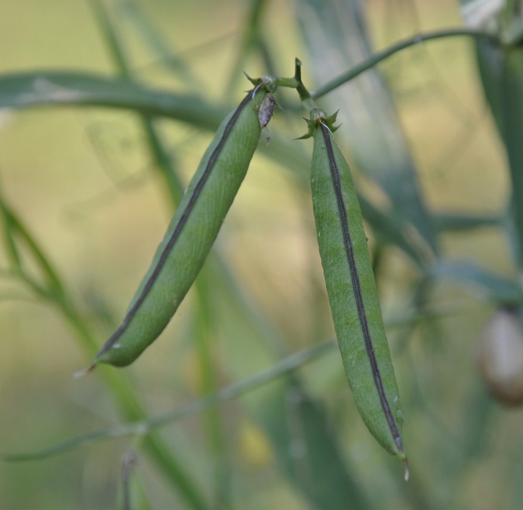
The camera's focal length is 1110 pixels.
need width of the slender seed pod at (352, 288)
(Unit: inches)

Around 0.3 inches, I'd say.

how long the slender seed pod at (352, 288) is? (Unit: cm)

It's 6.4 centimeters long.

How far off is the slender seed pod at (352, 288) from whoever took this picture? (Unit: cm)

The depth is 18.9 centimeters.

